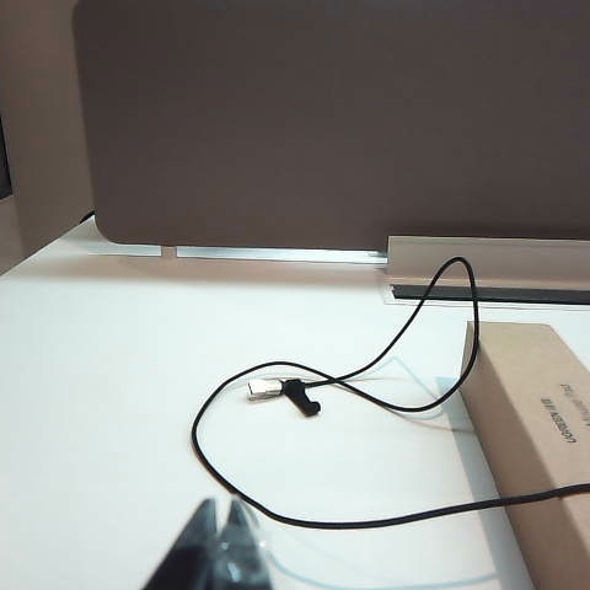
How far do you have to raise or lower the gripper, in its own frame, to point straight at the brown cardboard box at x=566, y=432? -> down 0.145 m
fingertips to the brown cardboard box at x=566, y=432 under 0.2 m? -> no
